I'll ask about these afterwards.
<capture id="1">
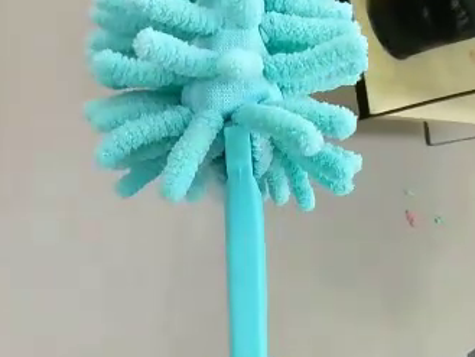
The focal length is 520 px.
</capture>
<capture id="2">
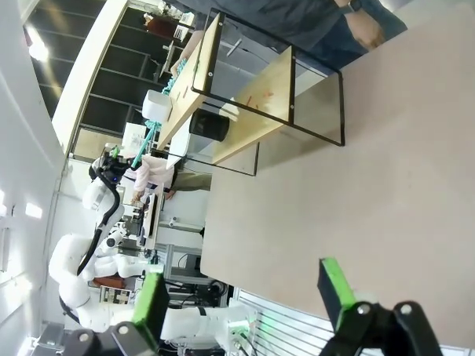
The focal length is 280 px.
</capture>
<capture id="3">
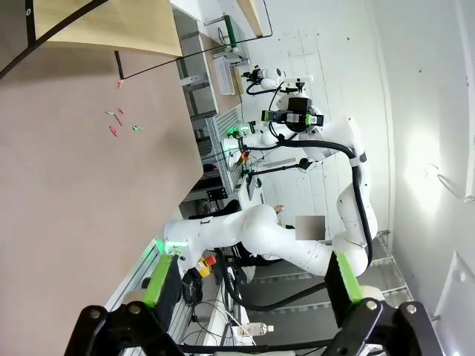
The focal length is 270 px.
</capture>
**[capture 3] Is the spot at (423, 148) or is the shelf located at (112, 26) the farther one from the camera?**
The spot at (423, 148).

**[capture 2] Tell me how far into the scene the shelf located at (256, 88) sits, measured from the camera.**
69.9 cm.

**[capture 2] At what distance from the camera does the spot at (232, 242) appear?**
99.1 cm.

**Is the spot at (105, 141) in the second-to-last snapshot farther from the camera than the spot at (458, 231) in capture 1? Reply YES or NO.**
YES.

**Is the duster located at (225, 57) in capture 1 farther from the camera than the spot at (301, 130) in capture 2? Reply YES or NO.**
NO.

